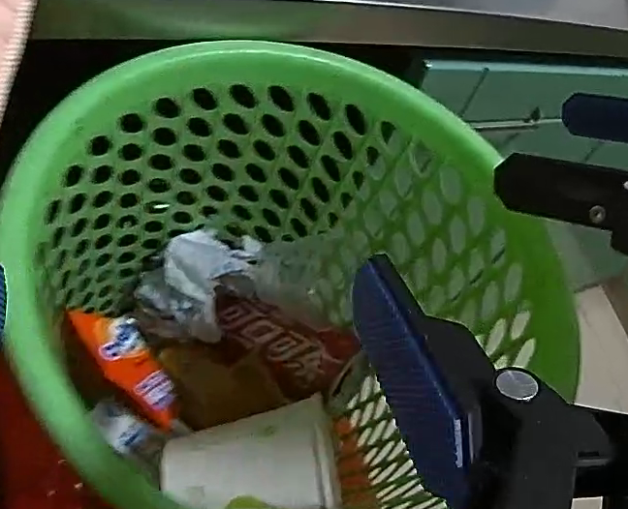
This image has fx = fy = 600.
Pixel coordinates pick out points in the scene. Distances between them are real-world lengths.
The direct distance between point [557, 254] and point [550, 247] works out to 0.6 centimeters.
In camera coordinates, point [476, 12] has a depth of 36.8 centimeters.
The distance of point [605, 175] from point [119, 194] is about 24.8 centimeters.
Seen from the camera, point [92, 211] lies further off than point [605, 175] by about 13.5 centimeters.
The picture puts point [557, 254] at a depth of 30.4 centimeters.
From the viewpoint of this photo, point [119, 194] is 31.6 centimeters away.
